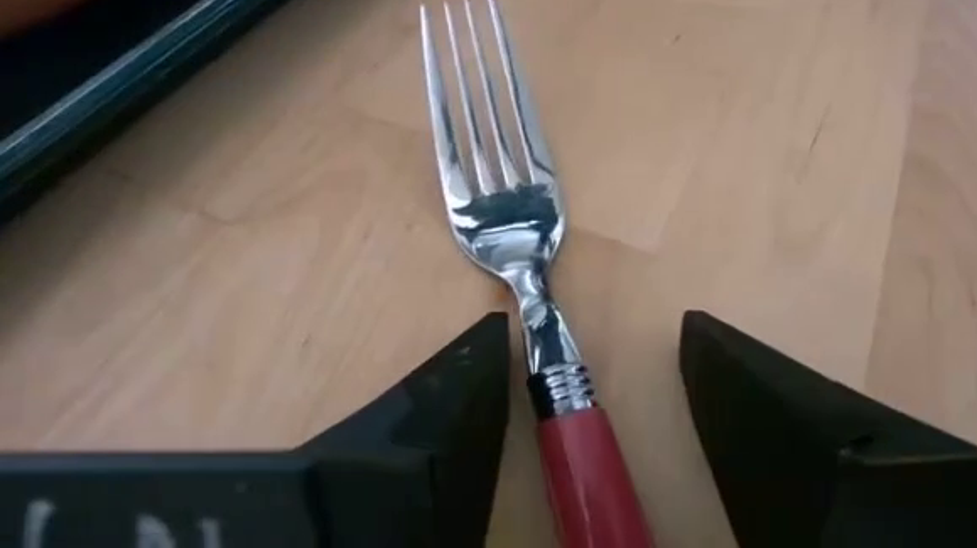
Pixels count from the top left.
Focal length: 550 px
Give a pixel on a fork, and its distance along the optical axis in cm.
=> (x=508, y=220), 11.8 centimeters
In the end effector's frame, what displacement reaches the red handle at (x=591, y=464) in cm? Leave out the unit. Use signs: + is right and up and forward.
=> (-0.2, -0.8, -2.4)
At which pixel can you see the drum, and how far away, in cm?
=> not in frame
